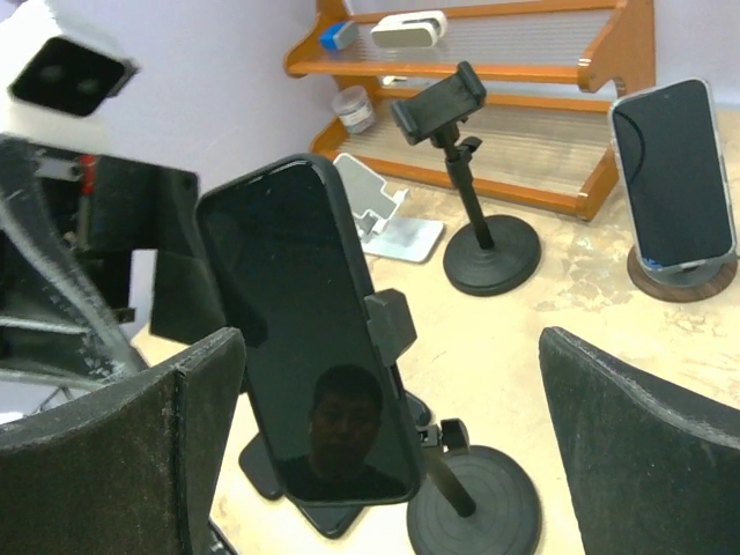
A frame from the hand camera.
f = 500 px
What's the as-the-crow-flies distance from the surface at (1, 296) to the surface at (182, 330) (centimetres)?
9.2 centimetres.
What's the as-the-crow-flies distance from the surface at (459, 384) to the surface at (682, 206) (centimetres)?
25.4 centimetres.
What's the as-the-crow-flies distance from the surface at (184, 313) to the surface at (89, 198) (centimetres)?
7.6 centimetres.
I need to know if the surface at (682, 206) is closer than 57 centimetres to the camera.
Yes.
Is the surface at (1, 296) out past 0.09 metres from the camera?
Yes.
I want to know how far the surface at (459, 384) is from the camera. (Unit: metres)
0.494 metres.
